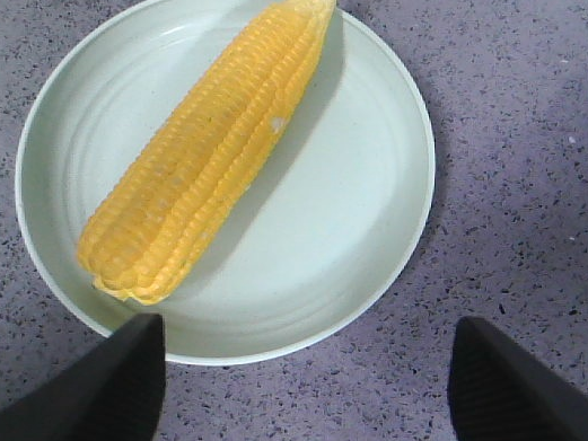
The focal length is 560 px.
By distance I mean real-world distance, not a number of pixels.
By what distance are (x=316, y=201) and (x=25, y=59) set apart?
183 mm

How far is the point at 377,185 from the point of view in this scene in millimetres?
278

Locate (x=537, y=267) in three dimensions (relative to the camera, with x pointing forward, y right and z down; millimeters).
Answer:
(270, 119, 23)

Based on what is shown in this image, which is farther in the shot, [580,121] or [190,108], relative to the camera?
[580,121]

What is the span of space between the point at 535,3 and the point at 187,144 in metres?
0.22

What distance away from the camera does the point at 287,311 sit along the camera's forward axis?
0.26m

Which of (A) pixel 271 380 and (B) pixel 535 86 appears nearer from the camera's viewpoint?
(A) pixel 271 380

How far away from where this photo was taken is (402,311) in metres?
0.26

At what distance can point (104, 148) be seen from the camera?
0.29 meters

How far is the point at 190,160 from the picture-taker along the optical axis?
9.30 inches

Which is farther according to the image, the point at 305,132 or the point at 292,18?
the point at 305,132

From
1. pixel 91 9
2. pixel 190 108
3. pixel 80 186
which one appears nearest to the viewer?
pixel 190 108

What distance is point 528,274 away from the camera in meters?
0.27

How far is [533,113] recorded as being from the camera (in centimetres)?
29.8

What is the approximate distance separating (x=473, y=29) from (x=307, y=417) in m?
0.23

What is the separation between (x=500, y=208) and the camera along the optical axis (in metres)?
0.28

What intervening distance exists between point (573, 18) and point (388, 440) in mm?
255

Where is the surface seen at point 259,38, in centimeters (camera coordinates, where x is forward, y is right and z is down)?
(25.5, -1.6, -8.3)

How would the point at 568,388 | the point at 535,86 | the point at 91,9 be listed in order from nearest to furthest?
the point at 568,388
the point at 535,86
the point at 91,9

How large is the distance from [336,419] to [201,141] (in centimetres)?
13.6

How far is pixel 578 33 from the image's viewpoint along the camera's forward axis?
1.031 ft

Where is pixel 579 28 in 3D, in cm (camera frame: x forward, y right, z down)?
(31.5, 16.3, -11.0)

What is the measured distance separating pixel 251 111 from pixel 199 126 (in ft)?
0.08
